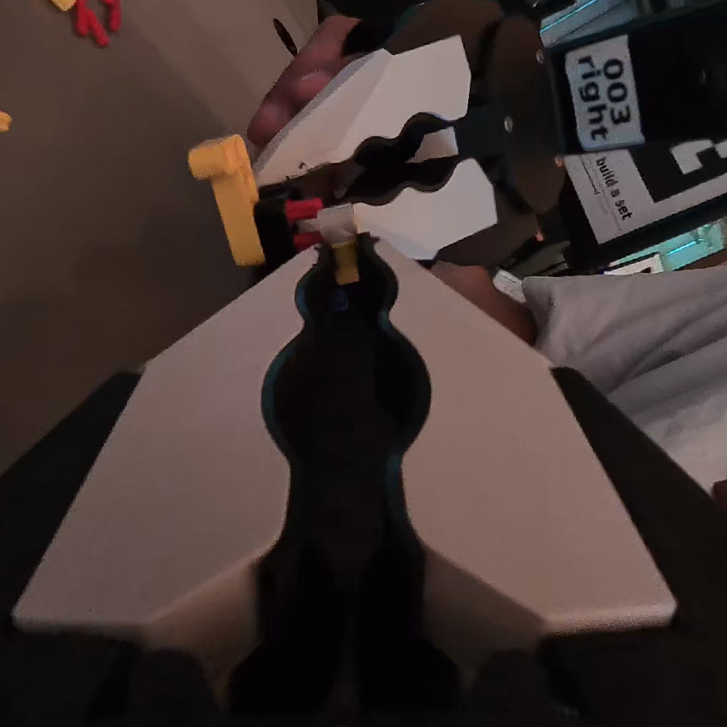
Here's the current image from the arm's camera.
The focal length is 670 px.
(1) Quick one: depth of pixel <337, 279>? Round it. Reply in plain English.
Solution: Depth: 15 centimetres.
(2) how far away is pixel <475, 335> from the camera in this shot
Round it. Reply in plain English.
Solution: Somewhere near 10 centimetres.
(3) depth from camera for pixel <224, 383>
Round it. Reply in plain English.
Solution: 9 centimetres or so.
